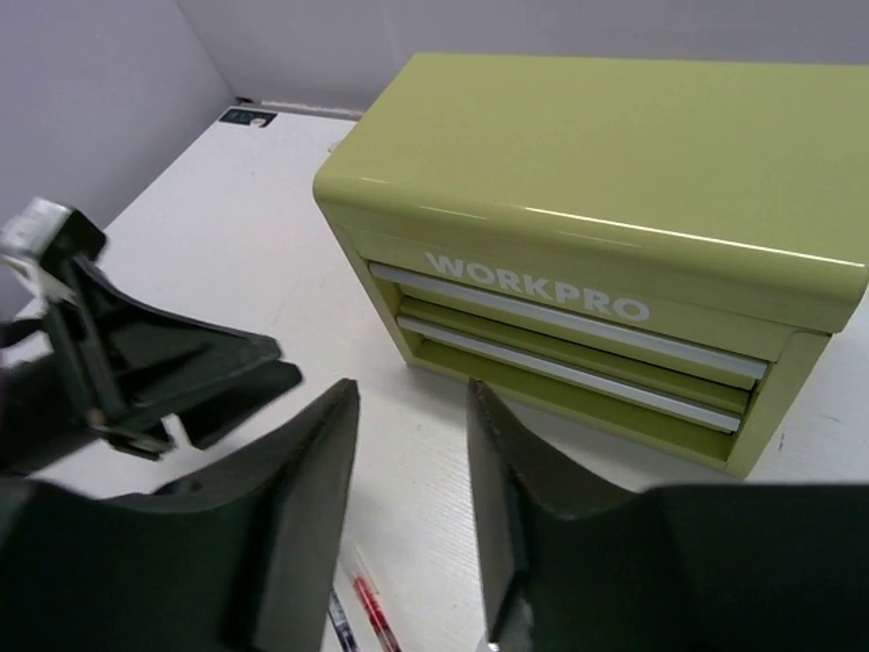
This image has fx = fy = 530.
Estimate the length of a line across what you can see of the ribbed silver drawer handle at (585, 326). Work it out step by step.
True size ≈ 24.0 cm
Opposite edges: (371, 272), (764, 371)
Size in the image = √((764 - 371)² + (371 - 272)²) = 405 px
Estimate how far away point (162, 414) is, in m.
0.26
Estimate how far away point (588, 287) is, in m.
0.27
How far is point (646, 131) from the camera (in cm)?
26.7
